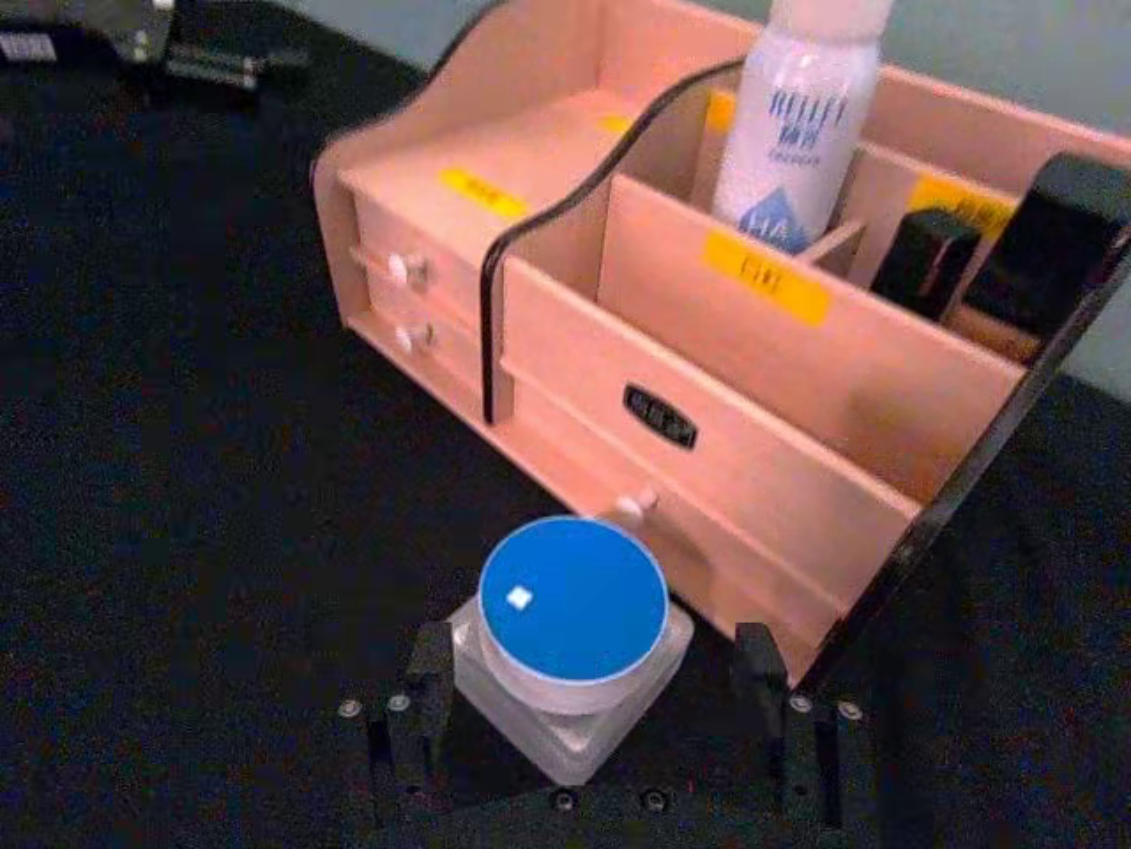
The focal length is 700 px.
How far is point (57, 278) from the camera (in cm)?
37.8
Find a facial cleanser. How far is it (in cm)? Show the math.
Position in the image: (806, 115)
Edges: (738, 101), (860, 131)
Span in pixels = √((860 − 738)² + (131 − 101)²) = 126 px
True span ≈ 4.1 cm
Depth = focal length × true span / span in pixels = 700 × 4.1 / 126 = 22.8 cm
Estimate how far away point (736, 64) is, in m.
0.29
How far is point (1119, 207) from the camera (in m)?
0.18
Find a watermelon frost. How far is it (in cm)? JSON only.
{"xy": [569, 611], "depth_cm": 19.2}
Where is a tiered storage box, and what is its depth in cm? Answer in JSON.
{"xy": [762, 388], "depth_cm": 26.8}
